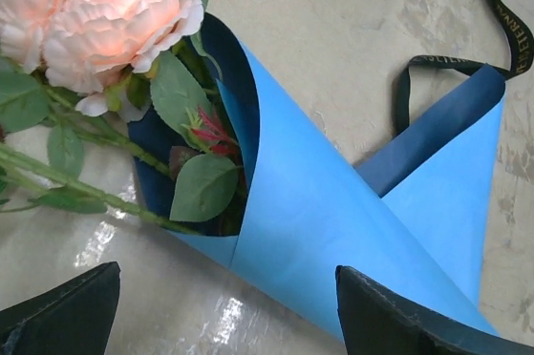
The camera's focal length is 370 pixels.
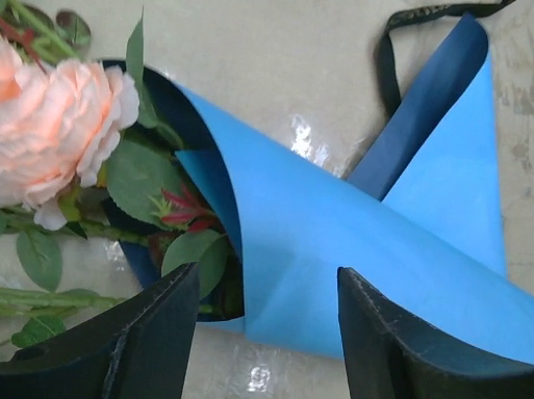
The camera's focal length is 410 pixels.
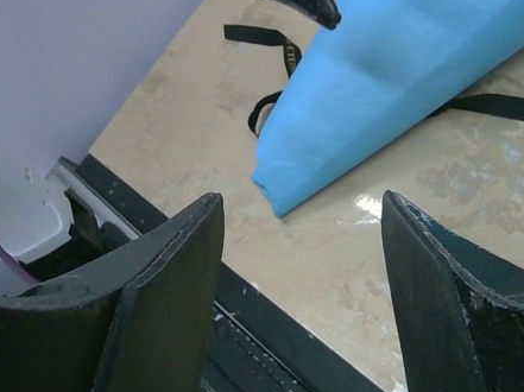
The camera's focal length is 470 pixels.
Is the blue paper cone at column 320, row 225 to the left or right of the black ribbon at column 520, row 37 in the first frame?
left
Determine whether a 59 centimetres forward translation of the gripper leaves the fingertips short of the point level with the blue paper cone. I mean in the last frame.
nope
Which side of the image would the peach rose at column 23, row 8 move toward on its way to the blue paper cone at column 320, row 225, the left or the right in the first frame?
right
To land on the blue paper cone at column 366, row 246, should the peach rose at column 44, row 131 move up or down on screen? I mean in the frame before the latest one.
down
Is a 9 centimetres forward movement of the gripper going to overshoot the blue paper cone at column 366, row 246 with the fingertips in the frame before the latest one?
yep
